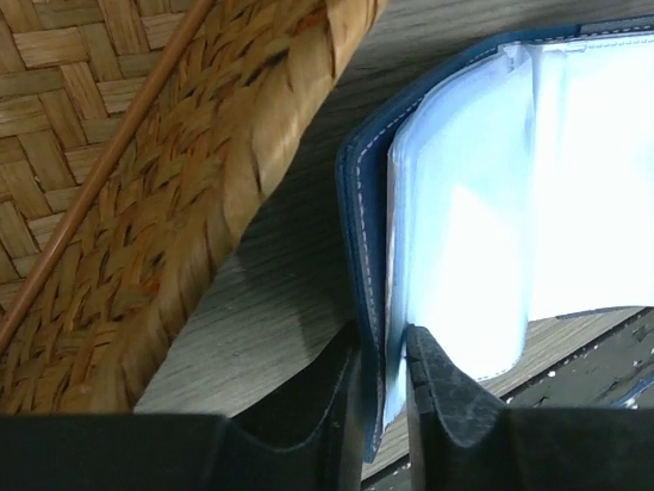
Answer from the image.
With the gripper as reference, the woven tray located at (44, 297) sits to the left.
